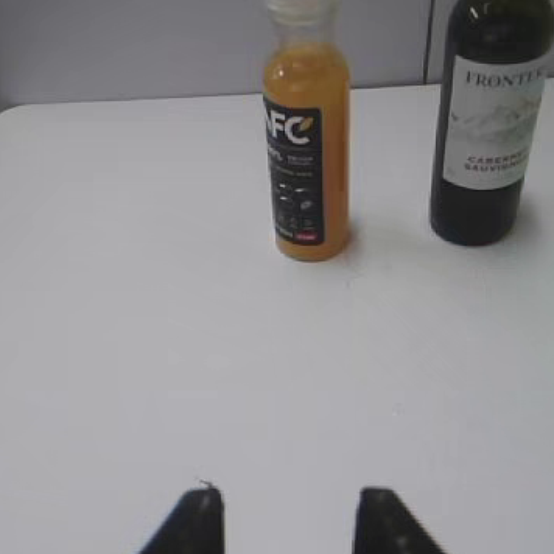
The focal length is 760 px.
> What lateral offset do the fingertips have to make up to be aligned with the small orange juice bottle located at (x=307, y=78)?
15 millimeters right or so.
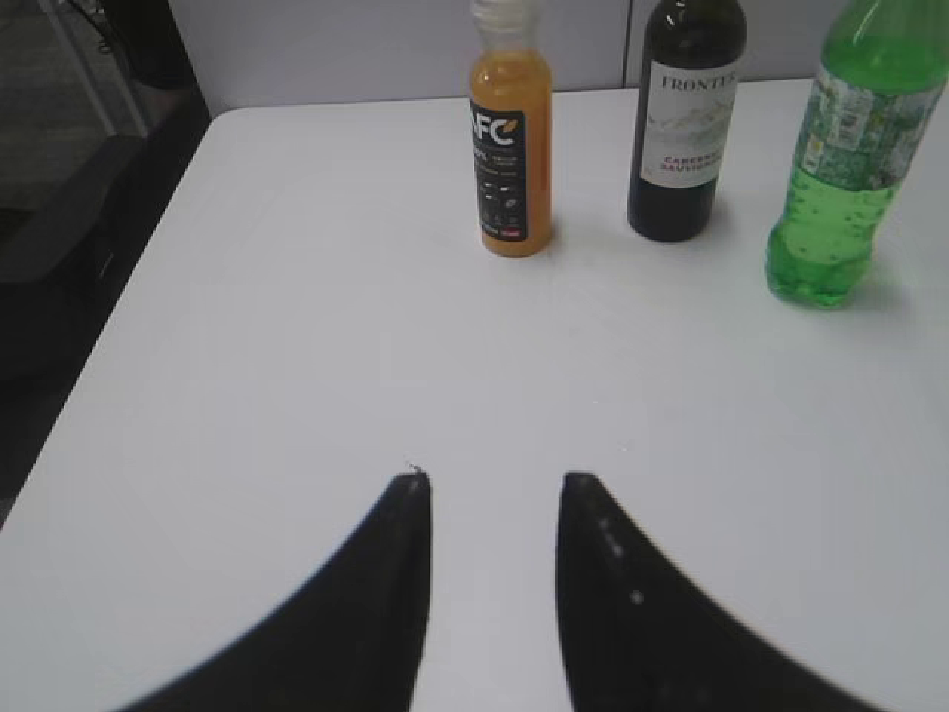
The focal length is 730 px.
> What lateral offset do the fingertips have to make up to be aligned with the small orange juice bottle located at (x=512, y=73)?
15 millimeters right or so.
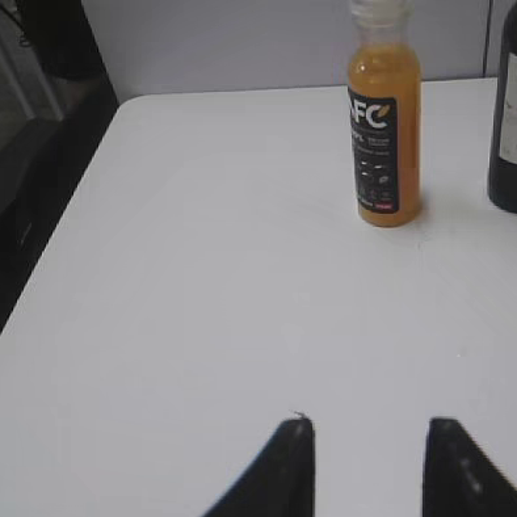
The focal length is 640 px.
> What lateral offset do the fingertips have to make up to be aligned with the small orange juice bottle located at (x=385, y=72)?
15 millimeters right or so.
